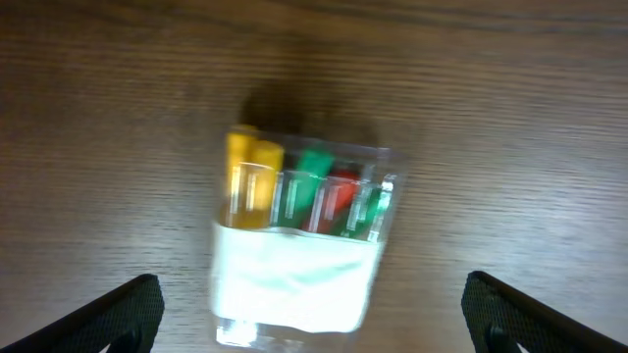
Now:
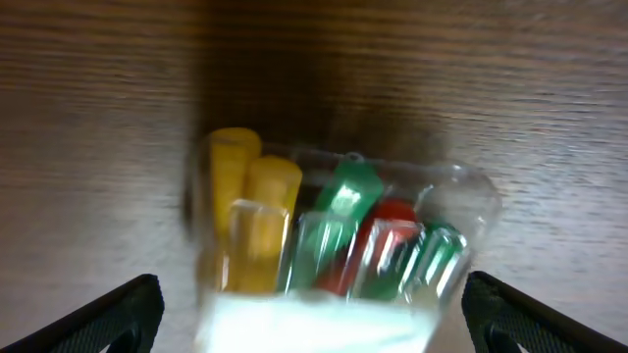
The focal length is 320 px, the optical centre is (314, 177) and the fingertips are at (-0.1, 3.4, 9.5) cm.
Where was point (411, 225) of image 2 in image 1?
[353, 181]
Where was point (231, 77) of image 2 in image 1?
[241, 94]
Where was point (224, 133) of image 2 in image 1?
[235, 126]
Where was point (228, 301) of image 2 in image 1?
[233, 234]
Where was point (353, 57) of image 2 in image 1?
[314, 82]
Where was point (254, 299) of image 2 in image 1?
[251, 232]
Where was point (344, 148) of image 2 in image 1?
[311, 136]
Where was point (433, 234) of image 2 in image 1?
[367, 187]
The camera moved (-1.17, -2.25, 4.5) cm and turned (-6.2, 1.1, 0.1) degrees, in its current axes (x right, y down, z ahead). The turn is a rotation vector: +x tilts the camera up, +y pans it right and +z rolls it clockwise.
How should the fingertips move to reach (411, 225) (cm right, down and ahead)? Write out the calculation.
Match in image 1: (353, 181)
Lens distortion: small
Without the rotation = (353, 181) rotated by (6.2, -1.1, -0.1) degrees = (347, 146)
Shift in y = 146 - 225 = -79 px
Pixels from centre = 146 - 177 = -31 px
Depth = (focal length * move down - pixels from centre * move ahead) / shift = (320 * (-2.25) - (-31) * 4.5) / (-79) = (-720 - (-139.5)) / (-79) = -580.5 / (-79) = 7.3 cm
Right of the camera = (x - centre x) * depth / focal length = (411 - 314) * 7.3 / 320 = 2.2 cm
Down from the camera = (y - centre y) * depth / focal length = (225 - 177) * 7.3 / 320 = 1.1 cm
From the fingertips = (right, down, depth) - fingertips = (2.2, 1.1, 7.3) - (-0.1, 3.4, 9.5) = (2.3, -2.3, -2.2) cm
Between the fingers? no
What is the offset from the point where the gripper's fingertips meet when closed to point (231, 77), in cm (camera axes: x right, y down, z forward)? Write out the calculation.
Match in image 1: (241, 94)
Lens distortion: small
Without the rotation = (241, 94) rotated by (6.2, -1.1, -0.1) degrees = (232, 55)
Shift in y = 55 - 77 = -22 px
Pixels from centre = 55 - 177 = -122 px
Depth = (focal length * move down - pixels from centre * move ahead) / shift = (320 * (-2.25) - (-122) * 4.5) / (-22) = (-720 - (-549)) / (-22) = -171 / (-22) = 7.8 cm
Right of the camera = (x - centre x) * depth / focal length = (231 - 314) * 7.8 / 320 = -2.0 cm
Down from the camera = (y - centre y) * depth / focal length = (77 - 177) * 7.8 / 320 = -2.4 cm
From the fingertips = (right, down, depth) - fingertips = (-2.0, -2.4, 7.8) - (-0.1, 3.4, 9.5) = (-1.9, -5.8, -1.7) cm
Between the fingers? no
